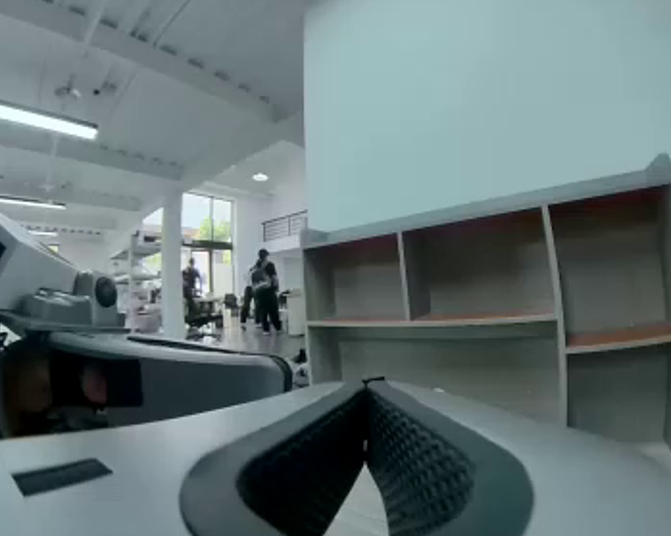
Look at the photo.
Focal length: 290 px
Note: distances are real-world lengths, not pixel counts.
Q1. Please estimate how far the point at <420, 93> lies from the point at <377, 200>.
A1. Just about 34.1 cm.

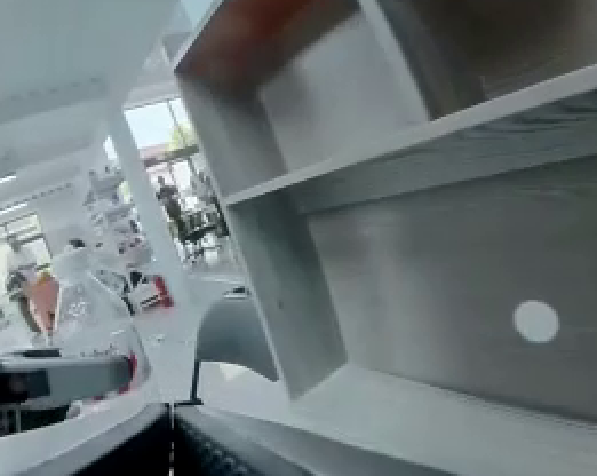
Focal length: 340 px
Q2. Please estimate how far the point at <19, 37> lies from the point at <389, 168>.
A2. Just about 289.6 cm.

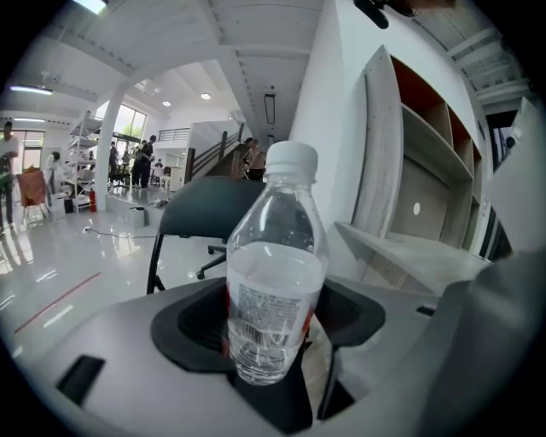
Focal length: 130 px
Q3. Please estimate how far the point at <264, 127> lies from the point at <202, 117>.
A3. Just about 208.9 cm.

